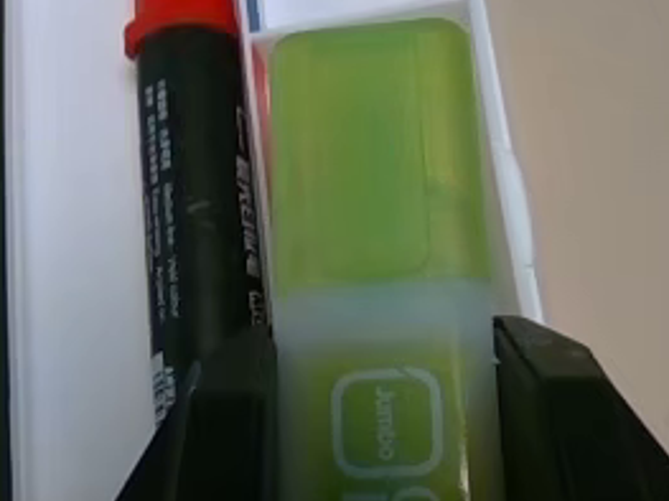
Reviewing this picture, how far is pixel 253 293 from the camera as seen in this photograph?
15.4 centimetres

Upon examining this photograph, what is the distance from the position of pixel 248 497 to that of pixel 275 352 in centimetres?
2.7

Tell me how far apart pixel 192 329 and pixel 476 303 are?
2.17 inches

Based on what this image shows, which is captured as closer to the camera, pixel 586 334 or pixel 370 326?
pixel 370 326

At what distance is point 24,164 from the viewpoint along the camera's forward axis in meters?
0.176

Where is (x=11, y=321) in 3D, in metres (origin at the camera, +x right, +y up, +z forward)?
(-0.053, -0.012, 0.165)

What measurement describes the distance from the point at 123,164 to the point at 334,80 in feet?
0.222

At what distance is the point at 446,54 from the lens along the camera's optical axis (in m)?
0.118

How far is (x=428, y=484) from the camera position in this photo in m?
0.099

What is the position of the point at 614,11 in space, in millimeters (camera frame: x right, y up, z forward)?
(48, 41, 178)

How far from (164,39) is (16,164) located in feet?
0.114

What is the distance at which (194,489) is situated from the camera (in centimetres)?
8.5

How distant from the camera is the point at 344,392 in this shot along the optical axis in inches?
4.07

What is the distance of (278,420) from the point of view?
0.103 meters

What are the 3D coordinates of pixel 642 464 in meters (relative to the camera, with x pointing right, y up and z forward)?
(0.027, -0.019, 0.088)

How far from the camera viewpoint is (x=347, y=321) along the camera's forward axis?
10.6 centimetres

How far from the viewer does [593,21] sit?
0.178 meters

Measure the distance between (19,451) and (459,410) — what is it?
0.084 metres
